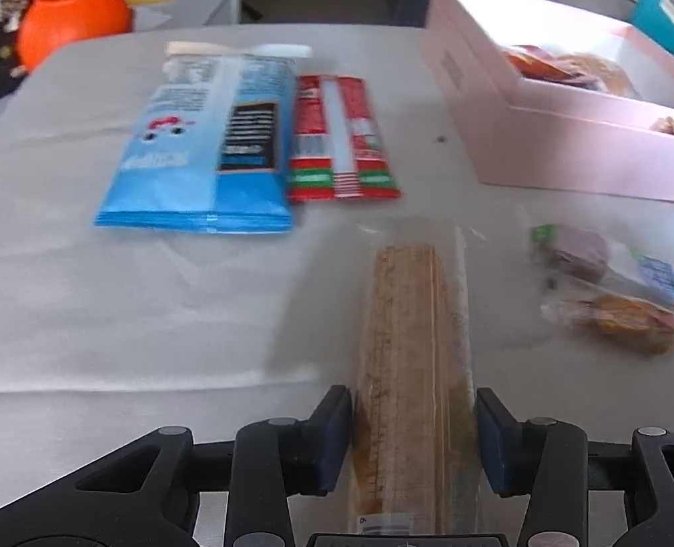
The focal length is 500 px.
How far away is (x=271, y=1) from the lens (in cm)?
194.7

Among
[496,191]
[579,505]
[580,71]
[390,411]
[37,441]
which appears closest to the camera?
[579,505]

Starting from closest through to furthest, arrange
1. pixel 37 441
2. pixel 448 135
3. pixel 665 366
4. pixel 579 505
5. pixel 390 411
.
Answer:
1. pixel 579 505
2. pixel 390 411
3. pixel 37 441
4. pixel 665 366
5. pixel 448 135

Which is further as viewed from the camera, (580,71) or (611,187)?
(580,71)

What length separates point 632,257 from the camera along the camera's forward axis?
230mm

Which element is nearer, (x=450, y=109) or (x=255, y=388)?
(x=255, y=388)

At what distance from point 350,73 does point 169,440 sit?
0.32 meters

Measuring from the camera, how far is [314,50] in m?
0.37

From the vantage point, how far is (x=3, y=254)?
203 mm

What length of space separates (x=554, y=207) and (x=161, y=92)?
229mm

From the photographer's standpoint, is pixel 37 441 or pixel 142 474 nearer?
pixel 142 474

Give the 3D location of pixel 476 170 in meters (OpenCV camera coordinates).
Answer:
(0.078, -0.059, 0.269)

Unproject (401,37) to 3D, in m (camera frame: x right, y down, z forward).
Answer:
(0.052, -0.211, 0.408)

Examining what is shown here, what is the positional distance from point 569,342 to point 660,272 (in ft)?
0.28

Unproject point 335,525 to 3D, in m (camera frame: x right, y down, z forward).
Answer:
(-0.002, 0.075, 0.137)

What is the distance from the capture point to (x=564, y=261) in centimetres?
22.0

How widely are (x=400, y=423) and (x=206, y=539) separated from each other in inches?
2.81

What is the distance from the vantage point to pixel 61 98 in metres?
0.30

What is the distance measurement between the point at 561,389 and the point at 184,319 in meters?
0.15

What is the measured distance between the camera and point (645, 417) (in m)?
0.17

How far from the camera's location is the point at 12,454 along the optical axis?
0.14 meters

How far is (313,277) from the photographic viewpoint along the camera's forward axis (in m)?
0.21

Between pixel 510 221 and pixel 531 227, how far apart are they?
0.01 metres
